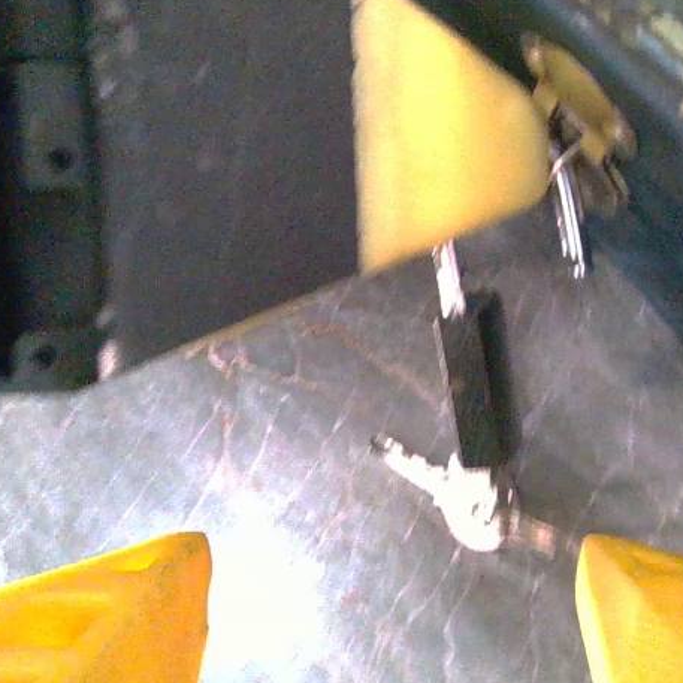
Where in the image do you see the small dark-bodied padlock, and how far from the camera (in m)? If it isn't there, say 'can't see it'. (476, 381), 0.10 m
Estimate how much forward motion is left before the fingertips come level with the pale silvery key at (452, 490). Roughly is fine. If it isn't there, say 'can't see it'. 0.04 m in the pointing direction.
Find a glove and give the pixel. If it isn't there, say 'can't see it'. can't see it
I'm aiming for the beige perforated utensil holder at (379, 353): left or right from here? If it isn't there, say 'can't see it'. can't see it
